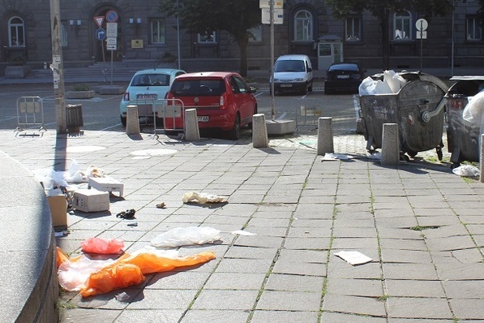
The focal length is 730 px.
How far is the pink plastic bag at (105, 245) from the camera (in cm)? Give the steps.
Opposite edges: (80, 244), (124, 247)
Actual size: about 38.4 cm
Size in the image = sqrt((124 - 80)^2 + (247 - 244)^2) = 44 px
Depth = focal length * actual size / size in the image = 730 * 38.4 / 44 = 637.1 cm
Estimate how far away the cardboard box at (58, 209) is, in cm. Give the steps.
Opposite edges: (57, 194), (61, 229)
Actual size: about 34.5 cm
Size in the image = sqrt((61 - 57)^2 + (229 - 194)^2) = 35 px
Depth = focal length * actual size / size in the image = 730 * 34.5 / 35 = 719.6 cm
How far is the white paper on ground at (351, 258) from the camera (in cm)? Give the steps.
Opposite edges: (334, 254), (372, 260)
Actual size: about 33.9 cm
Size in the image = sqrt((372 - 334)^2 + (260 - 254)^2) = 38 px
Depth = focal length * actual size / size in the image = 730 * 33.9 / 38 = 651.2 cm
